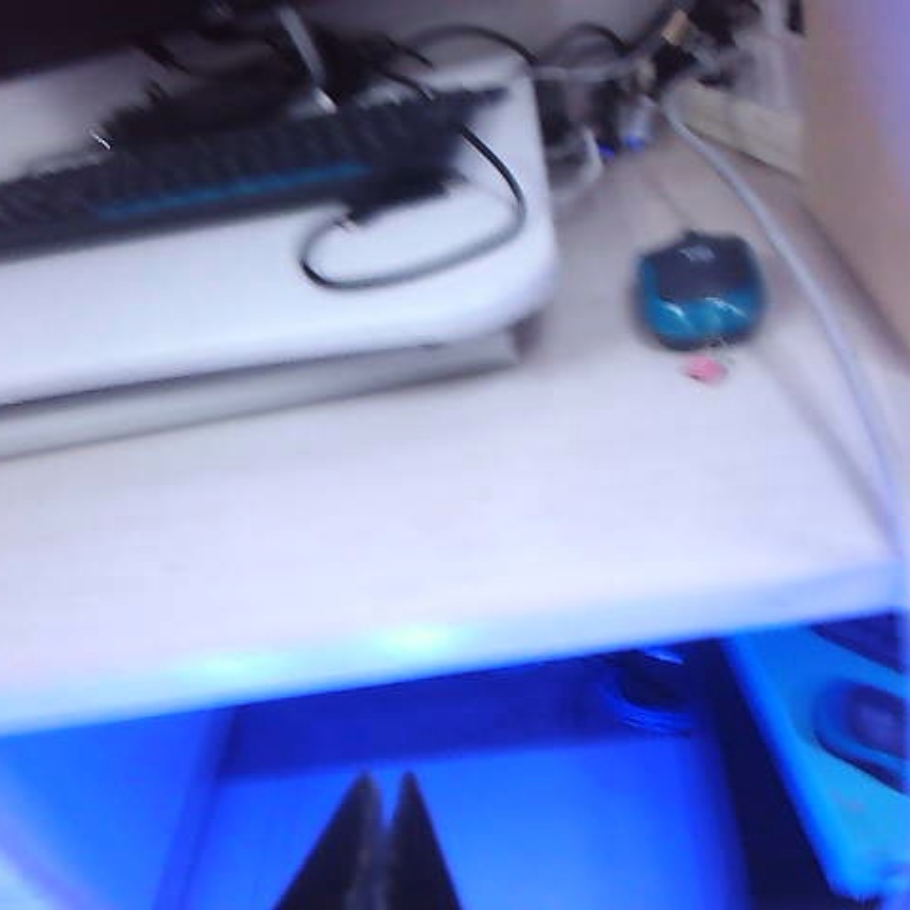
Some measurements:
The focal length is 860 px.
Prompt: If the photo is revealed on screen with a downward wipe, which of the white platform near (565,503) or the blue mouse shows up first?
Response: the blue mouse

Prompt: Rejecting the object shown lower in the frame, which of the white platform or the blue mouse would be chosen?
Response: the blue mouse

